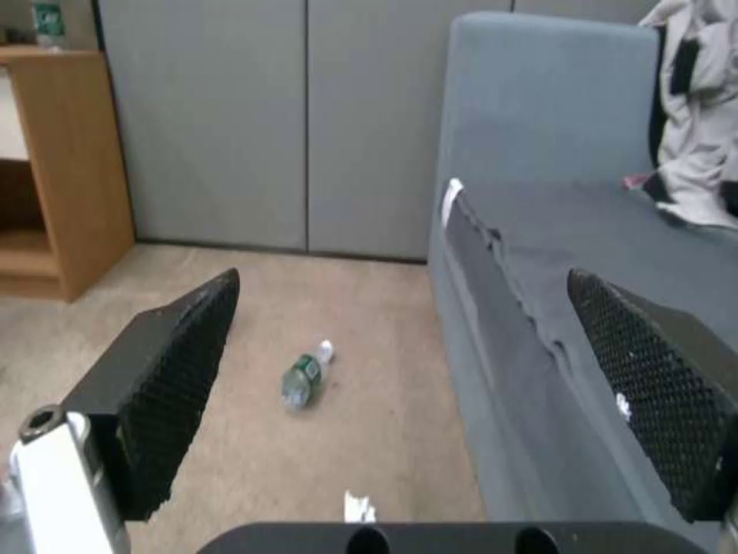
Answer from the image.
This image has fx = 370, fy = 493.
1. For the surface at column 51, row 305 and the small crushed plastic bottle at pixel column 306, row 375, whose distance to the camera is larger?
The farther one is the surface at column 51, row 305.
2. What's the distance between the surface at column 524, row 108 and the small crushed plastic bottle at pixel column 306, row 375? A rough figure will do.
Straight line: 705 mm.
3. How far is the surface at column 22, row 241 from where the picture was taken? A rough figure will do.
Its depth is about 1041 mm.
